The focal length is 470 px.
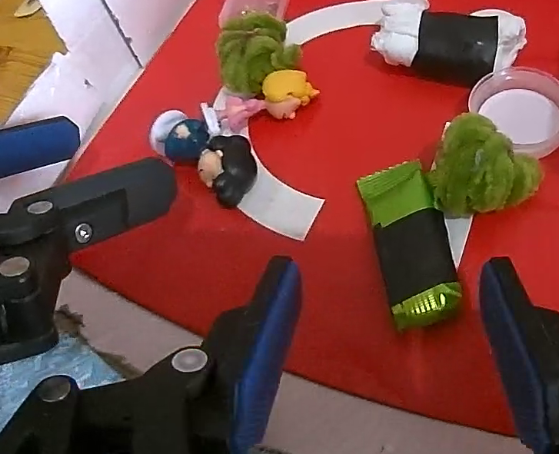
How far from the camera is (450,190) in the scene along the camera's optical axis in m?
0.144

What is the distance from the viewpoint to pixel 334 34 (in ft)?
0.721

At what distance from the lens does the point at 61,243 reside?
113 millimetres

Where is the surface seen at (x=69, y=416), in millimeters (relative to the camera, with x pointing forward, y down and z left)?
(71, 33, 37)

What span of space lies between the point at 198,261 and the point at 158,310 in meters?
0.025

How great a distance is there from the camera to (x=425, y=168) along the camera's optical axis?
0.171m

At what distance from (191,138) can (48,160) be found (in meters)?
0.066

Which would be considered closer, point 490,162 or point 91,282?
point 490,162

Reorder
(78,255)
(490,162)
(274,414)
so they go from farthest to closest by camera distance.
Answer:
(78,255) > (490,162) > (274,414)

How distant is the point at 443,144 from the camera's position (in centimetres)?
14.5

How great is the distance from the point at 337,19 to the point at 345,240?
0.123 metres

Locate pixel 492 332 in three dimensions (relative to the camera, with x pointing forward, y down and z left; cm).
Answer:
(10.0, 2.6, -4.7)

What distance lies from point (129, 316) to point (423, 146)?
128 millimetres

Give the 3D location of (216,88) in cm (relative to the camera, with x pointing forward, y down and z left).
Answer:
(22.6, -6.6, 3.3)

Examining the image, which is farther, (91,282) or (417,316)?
(91,282)

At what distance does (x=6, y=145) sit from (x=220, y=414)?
0.153 m

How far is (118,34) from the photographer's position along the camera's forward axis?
24.1 centimetres

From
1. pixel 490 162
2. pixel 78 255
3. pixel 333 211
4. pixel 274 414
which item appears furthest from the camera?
pixel 78 255

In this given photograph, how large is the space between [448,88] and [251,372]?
152 mm

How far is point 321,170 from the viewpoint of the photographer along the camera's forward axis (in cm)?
18.5

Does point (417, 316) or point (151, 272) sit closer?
point (417, 316)

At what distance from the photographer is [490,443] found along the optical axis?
0.105m

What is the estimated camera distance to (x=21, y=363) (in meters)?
0.195
